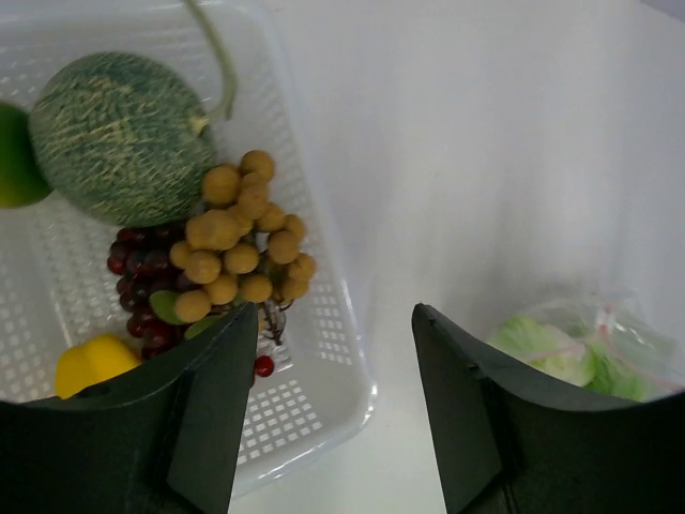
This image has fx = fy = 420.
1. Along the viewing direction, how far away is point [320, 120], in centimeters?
That's 42.0 cm.
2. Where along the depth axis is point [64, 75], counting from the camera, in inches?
About 10.0 in.
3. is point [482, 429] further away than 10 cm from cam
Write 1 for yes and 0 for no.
0
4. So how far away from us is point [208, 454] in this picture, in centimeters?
Estimated at 9.3 cm.
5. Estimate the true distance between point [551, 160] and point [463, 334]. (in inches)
Straight line: 19.1 in.
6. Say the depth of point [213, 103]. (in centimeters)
34.9 cm from the camera.
